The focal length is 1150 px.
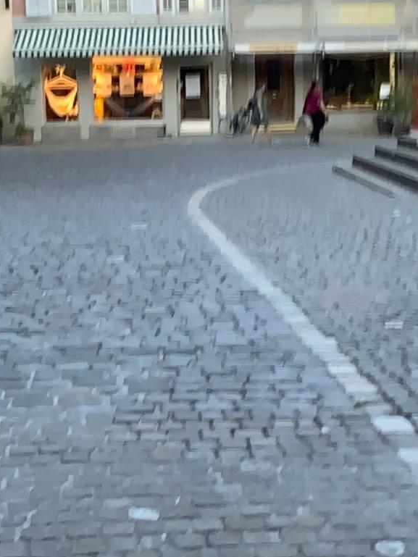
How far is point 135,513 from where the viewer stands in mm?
3433

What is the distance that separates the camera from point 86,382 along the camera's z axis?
4772mm

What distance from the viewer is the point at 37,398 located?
14.9 ft

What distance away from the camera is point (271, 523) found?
3361 mm

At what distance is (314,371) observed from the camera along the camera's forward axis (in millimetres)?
4888
